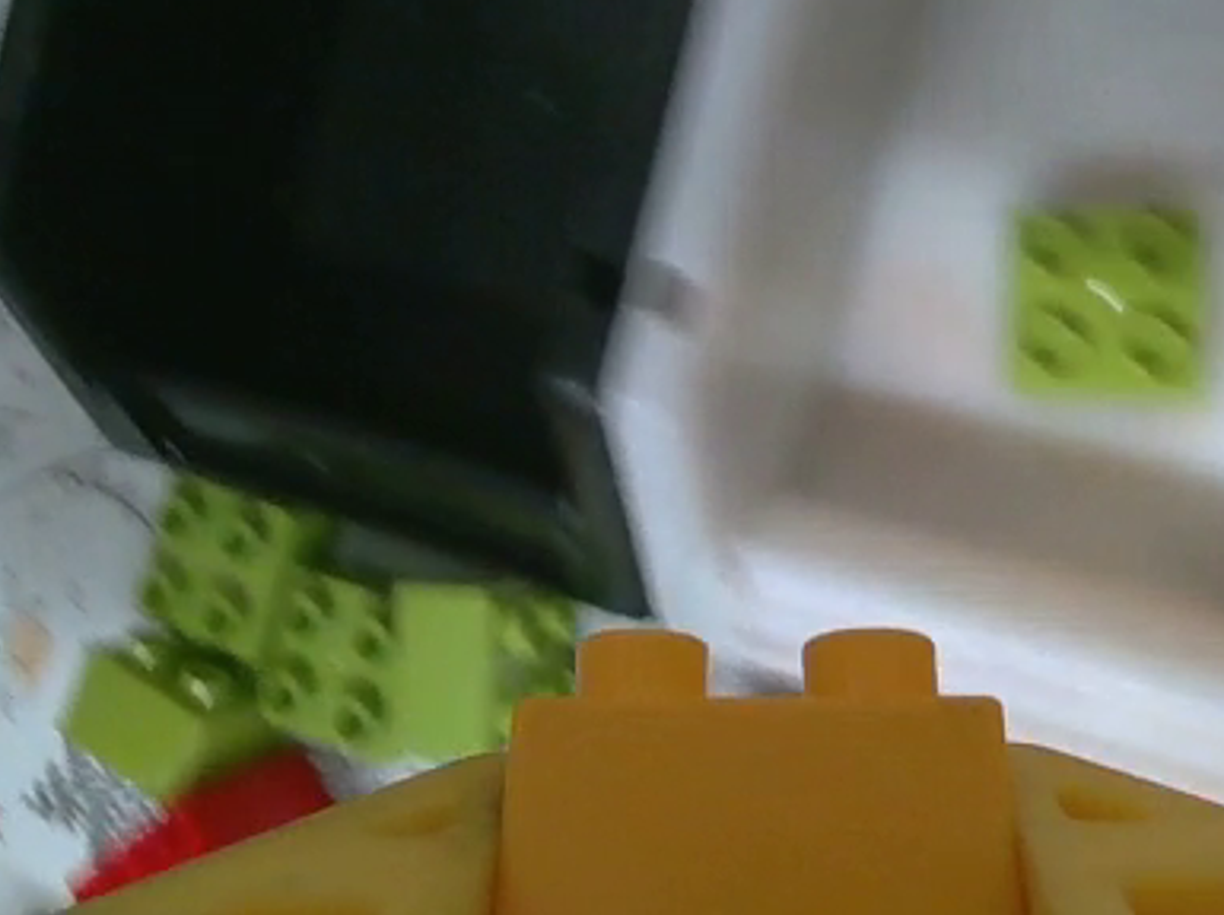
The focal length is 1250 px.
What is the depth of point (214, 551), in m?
0.25
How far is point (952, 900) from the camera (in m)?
0.07
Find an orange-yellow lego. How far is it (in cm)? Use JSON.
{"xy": [758, 818], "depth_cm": 7.7}
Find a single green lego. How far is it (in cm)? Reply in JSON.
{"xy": [1111, 300], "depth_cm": 20.1}
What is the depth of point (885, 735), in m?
0.08
